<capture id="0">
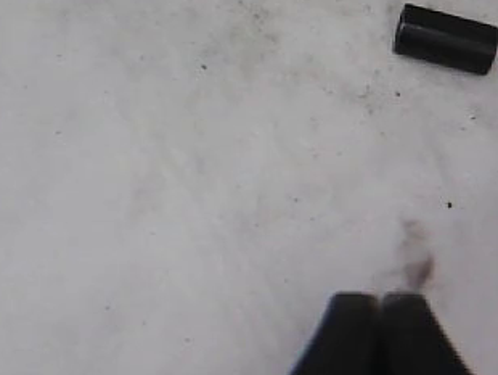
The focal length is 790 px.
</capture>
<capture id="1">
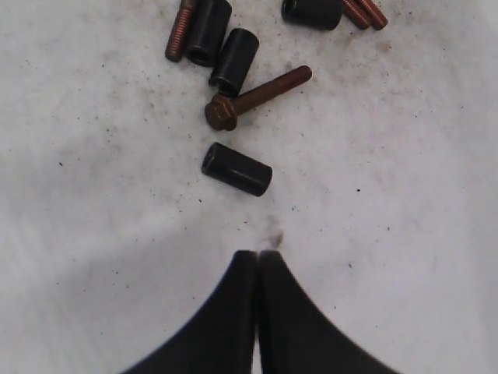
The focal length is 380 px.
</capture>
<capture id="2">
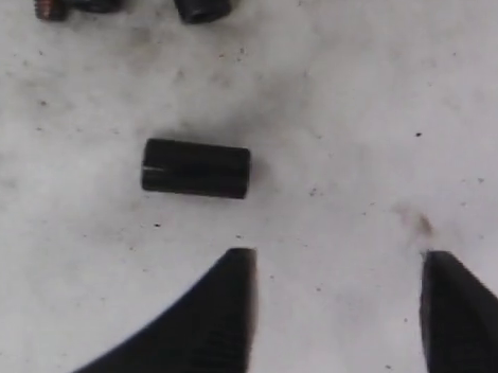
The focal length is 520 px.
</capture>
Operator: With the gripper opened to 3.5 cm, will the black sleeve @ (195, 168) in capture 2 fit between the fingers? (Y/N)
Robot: Y
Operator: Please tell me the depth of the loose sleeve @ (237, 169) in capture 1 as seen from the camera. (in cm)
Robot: Roughly 19.4 cm from the viewpoint.
